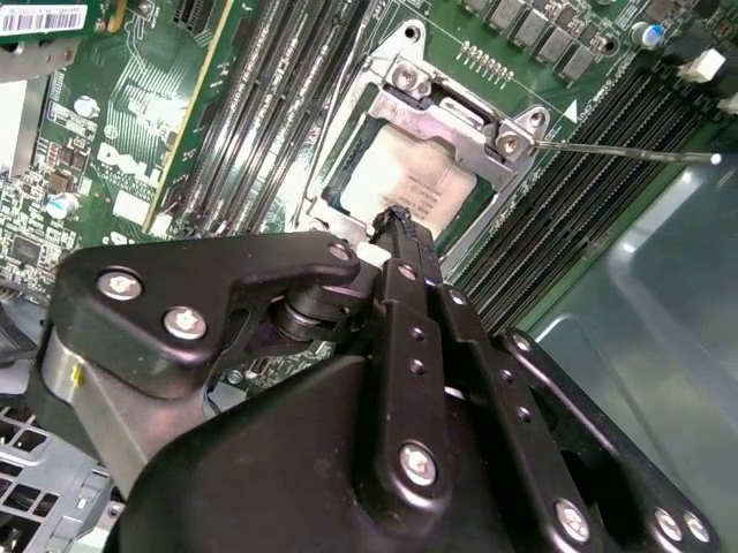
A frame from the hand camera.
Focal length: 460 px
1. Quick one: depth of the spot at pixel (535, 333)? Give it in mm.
about 220 mm
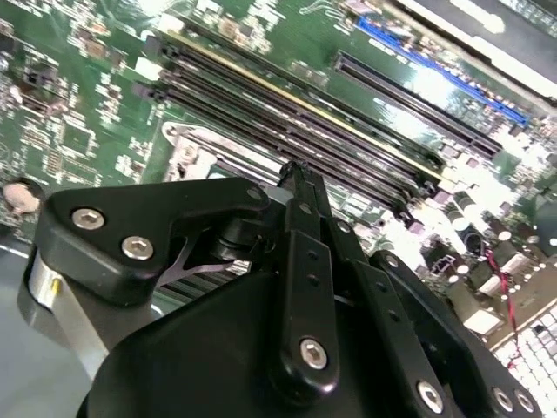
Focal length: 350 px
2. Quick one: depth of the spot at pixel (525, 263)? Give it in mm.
about 189 mm
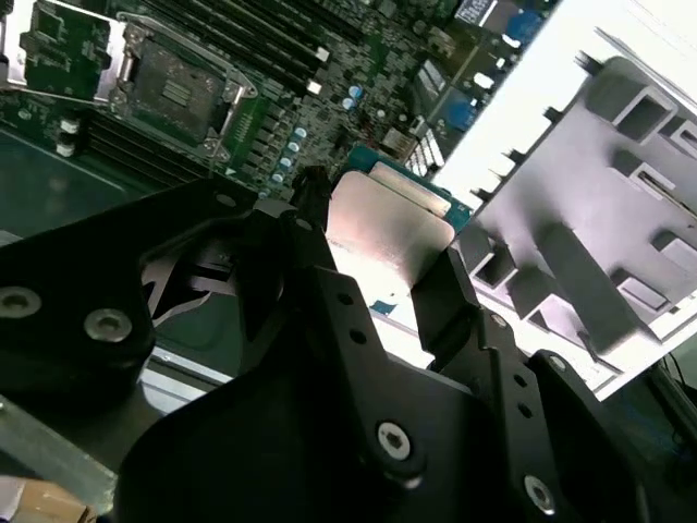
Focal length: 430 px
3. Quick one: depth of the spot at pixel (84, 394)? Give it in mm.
about 61 mm
